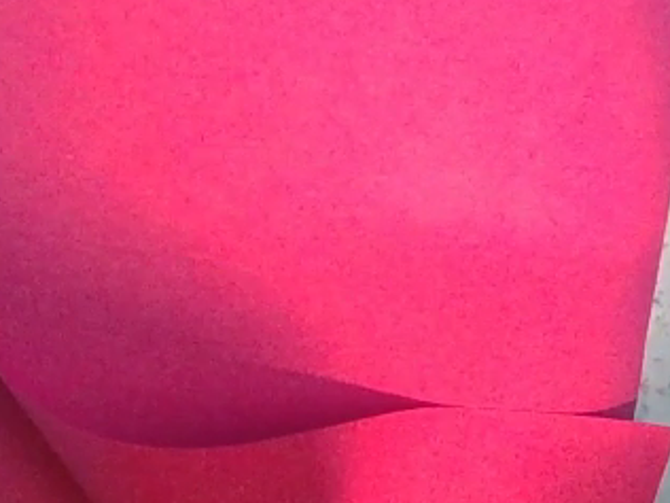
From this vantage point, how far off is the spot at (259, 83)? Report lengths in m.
0.083
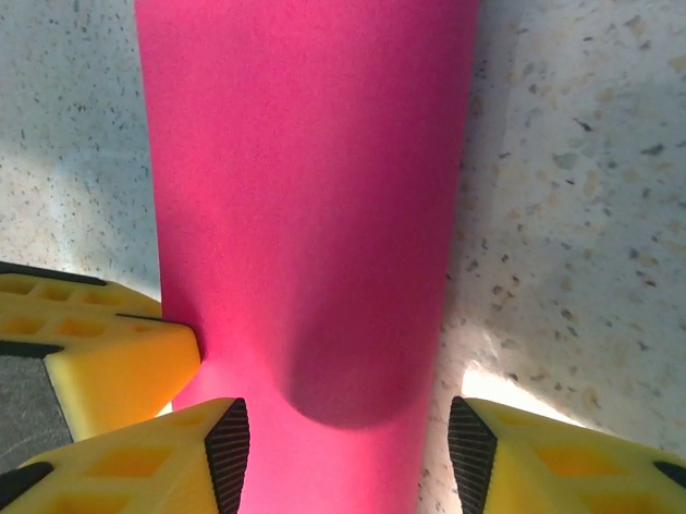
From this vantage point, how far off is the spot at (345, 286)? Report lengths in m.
0.084
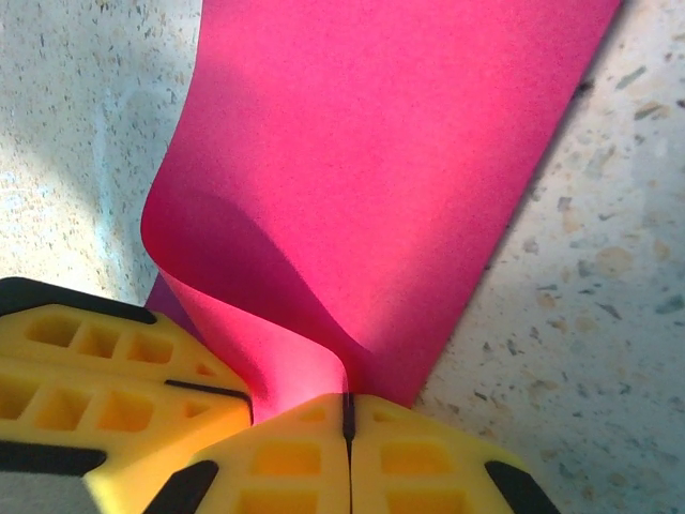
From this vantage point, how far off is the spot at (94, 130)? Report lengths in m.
0.164
